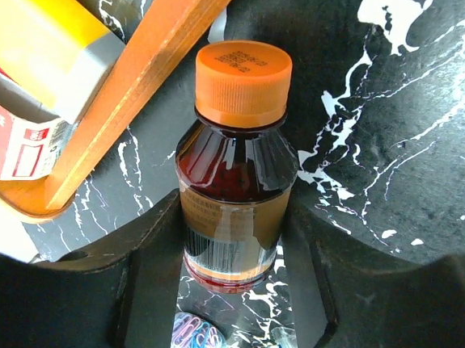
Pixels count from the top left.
Query: How wide do my fingers need to spread to hold the orange cap? Answer in a sentence.
Result: From the image, the width of the orange cap is estimated at 2.7 centimetres.
Query: Does the brown bottle surpass 3 centimetres in width? (yes/no)
Result: Yes.
Query: Tell me the distance between the camera and the red-and-white box. Tell me briefly.
Result: The red-and-white box is at a depth of 14.4 centimetres.
